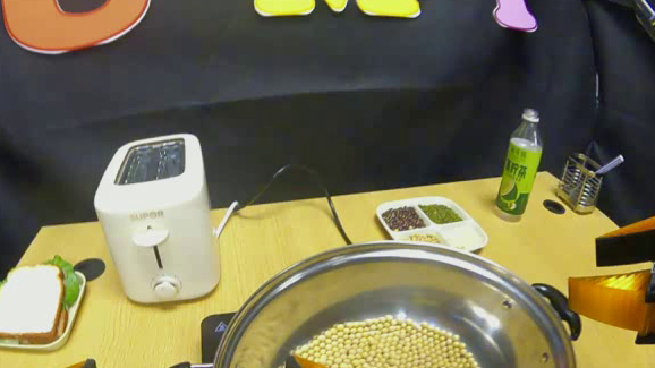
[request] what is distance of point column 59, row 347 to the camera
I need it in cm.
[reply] 28.1cm
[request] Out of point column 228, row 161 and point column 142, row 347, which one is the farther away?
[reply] point column 228, row 161
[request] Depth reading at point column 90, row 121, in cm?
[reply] 51.2cm
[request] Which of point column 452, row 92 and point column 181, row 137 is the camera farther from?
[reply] point column 452, row 92
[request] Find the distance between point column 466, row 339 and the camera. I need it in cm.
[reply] 30.1cm
